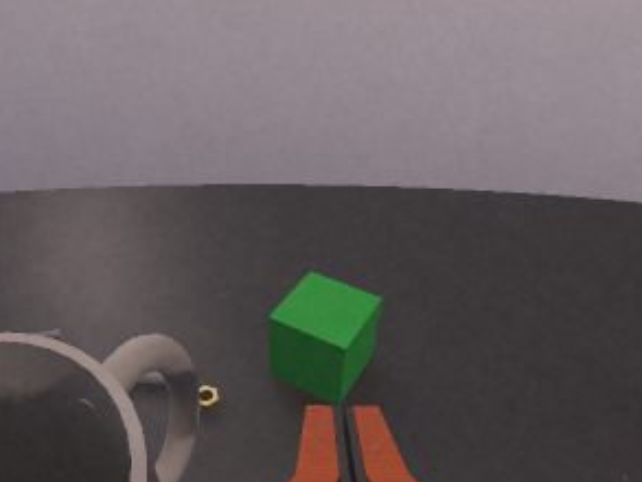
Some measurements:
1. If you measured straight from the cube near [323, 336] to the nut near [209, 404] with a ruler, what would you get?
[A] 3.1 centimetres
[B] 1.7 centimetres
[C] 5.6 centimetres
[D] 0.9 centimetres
[C]
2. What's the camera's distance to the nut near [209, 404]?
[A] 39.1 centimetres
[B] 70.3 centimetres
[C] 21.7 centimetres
[C]
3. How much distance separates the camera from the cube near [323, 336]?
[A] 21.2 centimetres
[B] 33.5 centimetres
[A]
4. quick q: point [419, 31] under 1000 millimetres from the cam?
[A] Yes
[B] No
[A]
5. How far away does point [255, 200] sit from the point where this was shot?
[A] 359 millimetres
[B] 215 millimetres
[A]
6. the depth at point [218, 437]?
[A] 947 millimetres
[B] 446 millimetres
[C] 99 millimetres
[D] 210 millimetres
[D]
